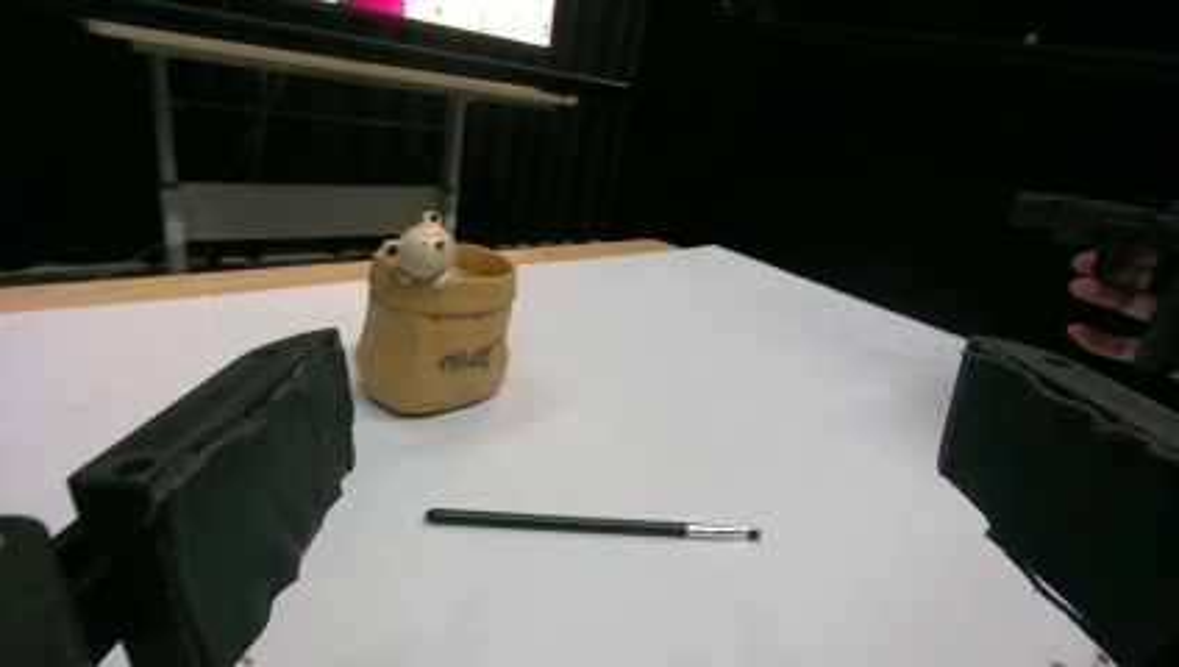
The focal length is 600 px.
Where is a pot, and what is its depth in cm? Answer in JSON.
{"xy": [435, 334], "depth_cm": 30.5}
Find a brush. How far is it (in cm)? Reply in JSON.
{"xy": [590, 526], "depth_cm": 26.2}
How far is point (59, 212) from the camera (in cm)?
168.0
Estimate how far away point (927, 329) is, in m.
0.648
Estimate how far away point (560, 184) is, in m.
2.745
